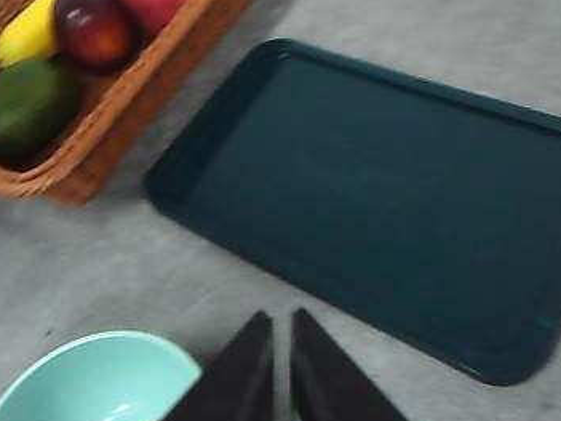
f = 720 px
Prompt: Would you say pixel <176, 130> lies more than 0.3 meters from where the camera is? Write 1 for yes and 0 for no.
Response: 1

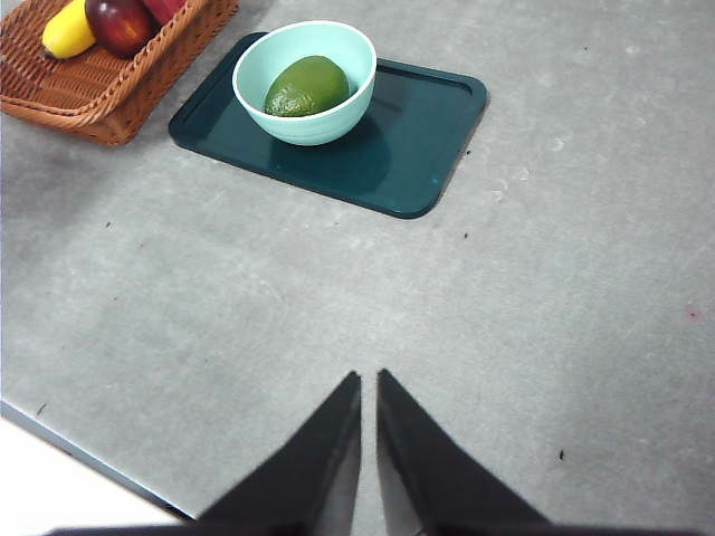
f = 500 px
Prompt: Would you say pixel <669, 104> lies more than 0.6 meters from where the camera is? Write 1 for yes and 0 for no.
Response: 0

